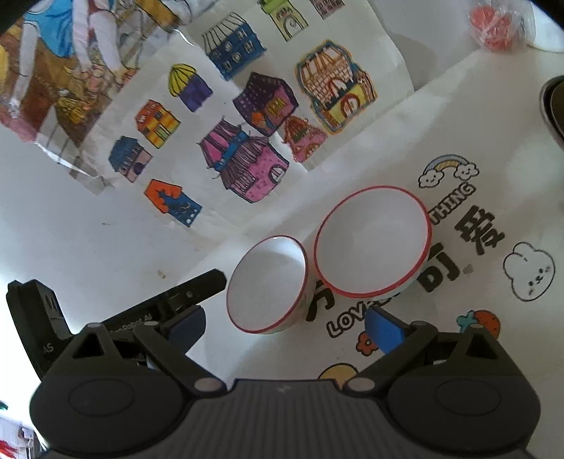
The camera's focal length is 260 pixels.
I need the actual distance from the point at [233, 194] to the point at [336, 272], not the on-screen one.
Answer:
I get 0.196 m.
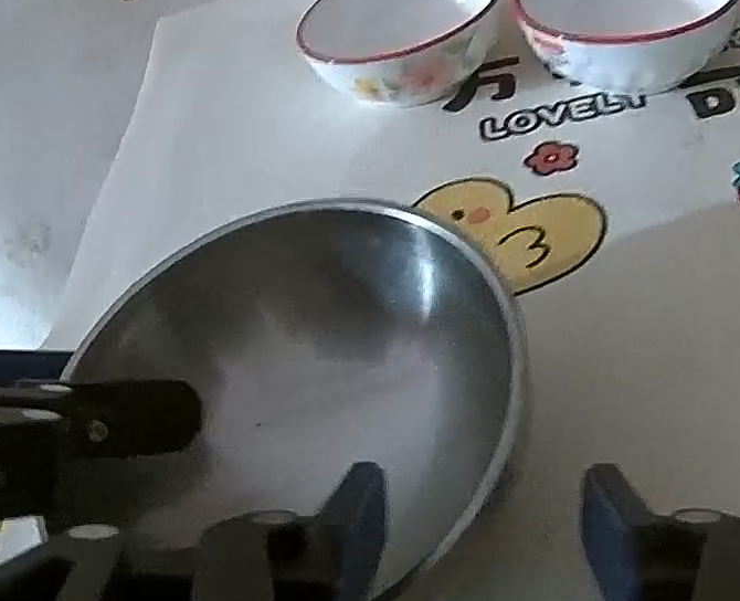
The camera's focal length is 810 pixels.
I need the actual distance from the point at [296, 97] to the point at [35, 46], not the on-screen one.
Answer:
I get 0.263 m.
